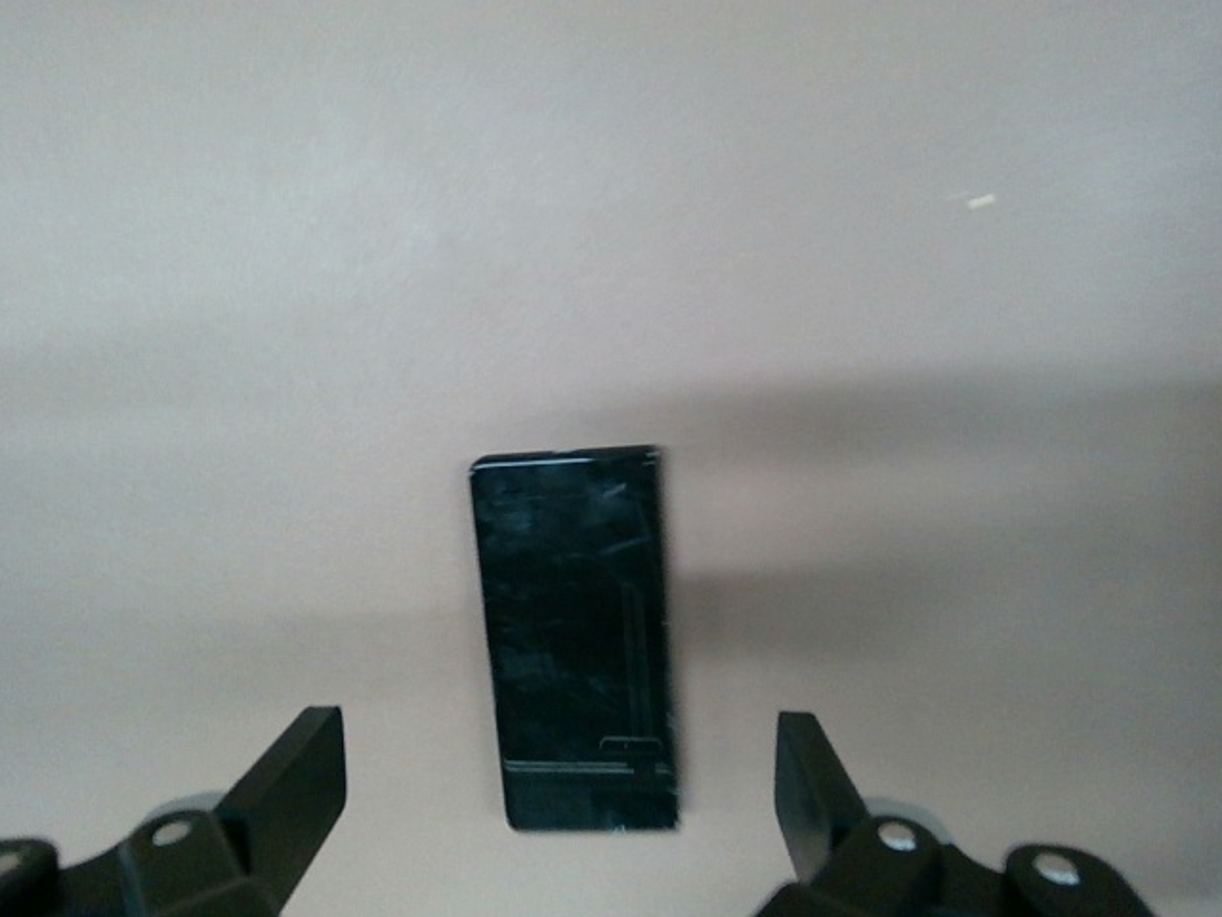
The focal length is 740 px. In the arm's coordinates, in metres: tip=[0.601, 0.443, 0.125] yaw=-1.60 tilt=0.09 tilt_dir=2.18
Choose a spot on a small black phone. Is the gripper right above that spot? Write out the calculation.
Small black phone: at (566, 520)
Going straight down, the gripper lands at: (606, 568)
Gap right in the picture ~ -0.015 m
Gap up in the picture ~ 0.019 m
Picture right, in the arm's axes = (cos(yaw), sin(yaw)) = (cos(-1.60), sin(-1.60)) = (-0.029, -1.000)
Picture up, in the arm's axes = (-sin(yaw), cos(yaw)) = (1.000, -0.029)
Move = gap right * picture right + gap up * picture up = -0.015 * (-0.029, -1.000) + 0.019 * (1.000, -0.029) = (0.019, 0.014) m
Target = tip + move = (0.601, 0.443) + (0.019, 0.014) = (0.620, 0.457) m
Length of the move = sqrt(0.019**2 + 0.014**2) = 0.024 m
Lined up (within 0.02 m)? 0.024 >= 0.02, so no
